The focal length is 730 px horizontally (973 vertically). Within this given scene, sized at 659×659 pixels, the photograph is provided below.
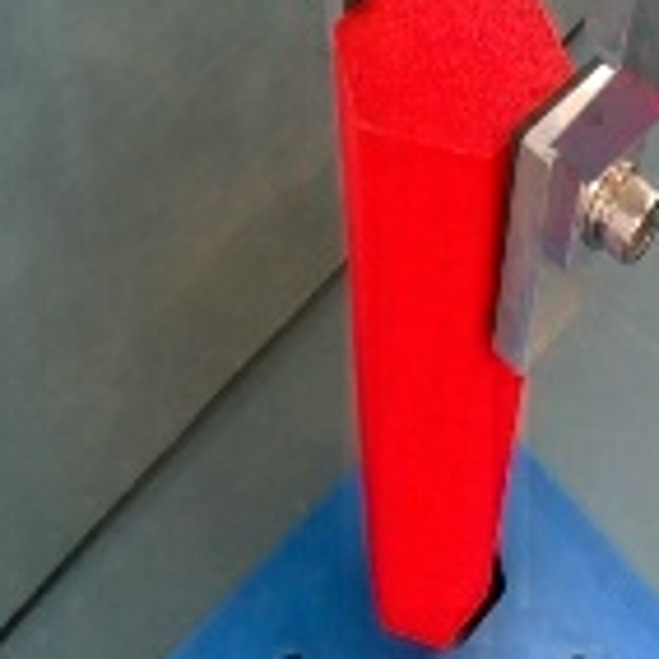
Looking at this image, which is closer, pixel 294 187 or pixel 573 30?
pixel 294 187

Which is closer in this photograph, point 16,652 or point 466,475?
point 466,475

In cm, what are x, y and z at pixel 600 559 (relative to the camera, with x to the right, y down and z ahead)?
(9.2, 5.8, 23.5)

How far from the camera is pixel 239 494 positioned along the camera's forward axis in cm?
31.8

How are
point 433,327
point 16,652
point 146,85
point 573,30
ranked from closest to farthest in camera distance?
point 433,327, point 16,652, point 146,85, point 573,30

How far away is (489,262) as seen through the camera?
0.425 ft

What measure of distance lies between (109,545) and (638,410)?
236 millimetres

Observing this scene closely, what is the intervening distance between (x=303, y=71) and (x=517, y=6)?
0.228 metres

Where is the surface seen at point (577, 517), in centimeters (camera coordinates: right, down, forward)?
(8.6, 4.9, 24.2)

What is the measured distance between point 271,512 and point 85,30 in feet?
0.544

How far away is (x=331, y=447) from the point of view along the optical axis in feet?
1.063

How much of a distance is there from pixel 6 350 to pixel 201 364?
0.255 feet

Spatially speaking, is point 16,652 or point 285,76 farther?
point 285,76

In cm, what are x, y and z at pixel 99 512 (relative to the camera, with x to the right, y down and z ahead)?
(-9.5, 5.8, 31.0)

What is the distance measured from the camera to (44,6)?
30.1 centimetres

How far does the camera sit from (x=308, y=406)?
13.21 inches

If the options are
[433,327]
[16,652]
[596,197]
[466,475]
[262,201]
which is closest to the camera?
[596,197]

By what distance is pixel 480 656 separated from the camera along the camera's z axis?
224 mm

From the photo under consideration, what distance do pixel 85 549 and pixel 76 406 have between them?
0.047m

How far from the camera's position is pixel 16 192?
0.967 feet

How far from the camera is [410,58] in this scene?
12.7 cm

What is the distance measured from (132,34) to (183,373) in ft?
0.355

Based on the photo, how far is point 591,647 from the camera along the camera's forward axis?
0.726 ft
